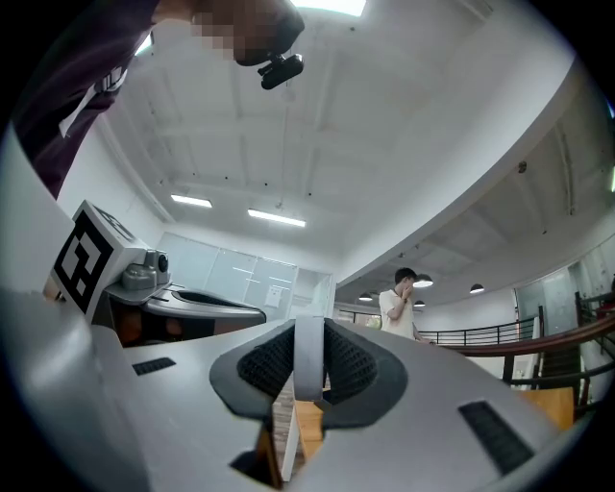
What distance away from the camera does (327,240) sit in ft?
14.240

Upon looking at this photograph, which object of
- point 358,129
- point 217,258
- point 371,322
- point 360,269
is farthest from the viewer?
point 371,322

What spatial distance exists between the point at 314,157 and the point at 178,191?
468.3 cm

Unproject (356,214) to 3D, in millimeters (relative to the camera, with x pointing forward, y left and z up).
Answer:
(3717, -1232, 827)

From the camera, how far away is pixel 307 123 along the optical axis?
2.087 m

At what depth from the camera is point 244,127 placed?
7.239ft

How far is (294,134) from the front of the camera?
7.498 feet

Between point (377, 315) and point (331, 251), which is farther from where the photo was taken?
point (377, 315)

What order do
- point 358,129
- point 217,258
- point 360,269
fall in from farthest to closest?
1. point 217,258
2. point 360,269
3. point 358,129

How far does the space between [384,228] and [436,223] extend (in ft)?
3.154

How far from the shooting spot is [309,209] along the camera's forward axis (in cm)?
384.6

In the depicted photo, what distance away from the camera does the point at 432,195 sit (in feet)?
4.237

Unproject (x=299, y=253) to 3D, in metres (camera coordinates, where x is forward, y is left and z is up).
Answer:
(4.081, 0.287, -0.206)

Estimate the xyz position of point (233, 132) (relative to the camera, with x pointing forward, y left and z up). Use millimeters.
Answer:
(2293, 1519, 2291)

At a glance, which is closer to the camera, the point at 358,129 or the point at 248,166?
the point at 358,129

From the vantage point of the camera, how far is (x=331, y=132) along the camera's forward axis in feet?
7.097

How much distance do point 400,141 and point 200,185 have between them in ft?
16.568

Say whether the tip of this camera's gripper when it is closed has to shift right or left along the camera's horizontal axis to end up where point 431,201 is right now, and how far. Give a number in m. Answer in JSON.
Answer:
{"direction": "right", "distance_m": 1.364}

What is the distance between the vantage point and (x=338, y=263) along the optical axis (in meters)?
4.113

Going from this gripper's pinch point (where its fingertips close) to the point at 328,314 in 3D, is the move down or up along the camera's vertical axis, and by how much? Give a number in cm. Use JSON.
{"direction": "down", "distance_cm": 172.1}

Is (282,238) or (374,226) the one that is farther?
(282,238)

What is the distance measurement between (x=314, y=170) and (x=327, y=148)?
563 millimetres

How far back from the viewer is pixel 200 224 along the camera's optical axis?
393.7cm

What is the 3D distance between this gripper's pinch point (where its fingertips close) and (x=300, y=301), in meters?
3.936

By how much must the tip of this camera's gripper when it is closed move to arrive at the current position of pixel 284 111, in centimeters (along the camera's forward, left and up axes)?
(174.0, 39.1, 222.2)

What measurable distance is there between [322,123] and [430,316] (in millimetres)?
8382

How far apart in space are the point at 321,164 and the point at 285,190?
44.80 inches
